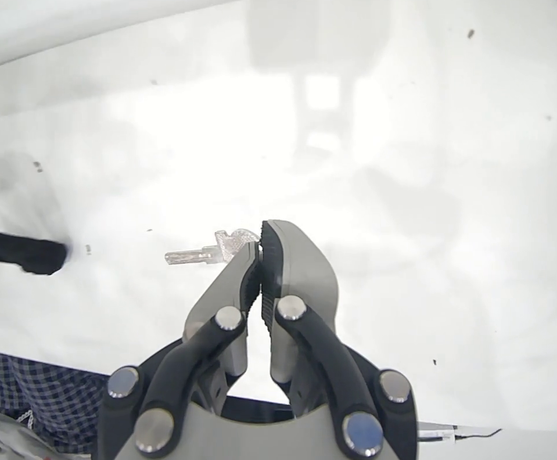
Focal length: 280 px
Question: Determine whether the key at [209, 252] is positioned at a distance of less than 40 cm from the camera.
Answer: yes

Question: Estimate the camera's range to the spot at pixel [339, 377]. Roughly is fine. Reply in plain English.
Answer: Approximately 7 cm.

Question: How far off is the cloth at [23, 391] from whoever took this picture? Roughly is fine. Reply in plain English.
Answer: It's about 51 cm away.

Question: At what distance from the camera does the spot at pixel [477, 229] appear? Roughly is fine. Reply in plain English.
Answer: Close to 18 cm.

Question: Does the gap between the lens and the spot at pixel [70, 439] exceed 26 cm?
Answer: yes

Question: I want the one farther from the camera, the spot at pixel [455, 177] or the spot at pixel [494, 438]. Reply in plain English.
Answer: That's the spot at pixel [494, 438].

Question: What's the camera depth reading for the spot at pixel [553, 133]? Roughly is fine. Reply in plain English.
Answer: It's about 15 cm away.

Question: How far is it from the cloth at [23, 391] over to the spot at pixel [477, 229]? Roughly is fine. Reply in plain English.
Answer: Somewhere around 81 cm.

